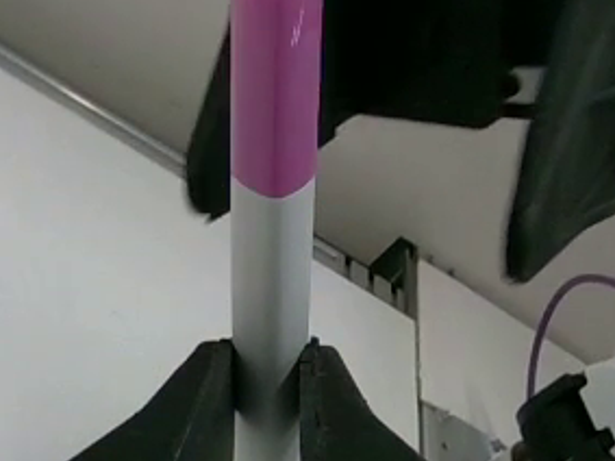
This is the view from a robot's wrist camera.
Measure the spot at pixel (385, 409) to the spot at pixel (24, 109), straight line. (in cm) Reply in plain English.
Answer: In the real scene, the spot at pixel (385, 409) and the spot at pixel (24, 109) are separated by 38.5 cm, point to point.
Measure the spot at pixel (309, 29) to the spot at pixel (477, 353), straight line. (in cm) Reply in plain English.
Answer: In the real scene, the spot at pixel (309, 29) and the spot at pixel (477, 353) are separated by 76.7 cm, point to point.
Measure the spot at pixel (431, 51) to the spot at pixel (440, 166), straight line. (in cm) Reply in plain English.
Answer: In the real scene, the spot at pixel (431, 51) and the spot at pixel (440, 166) are separated by 64.4 cm, point to point.
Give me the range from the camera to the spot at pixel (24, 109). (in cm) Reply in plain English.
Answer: The spot at pixel (24, 109) appears at a camera distance of 68.7 cm.
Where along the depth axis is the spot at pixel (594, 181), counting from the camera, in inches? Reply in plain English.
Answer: The spot at pixel (594, 181) has a depth from the camera of 6.3 in.
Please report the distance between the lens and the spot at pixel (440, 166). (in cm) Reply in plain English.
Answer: The distance between the lens and the spot at pixel (440, 166) is 85.2 cm.
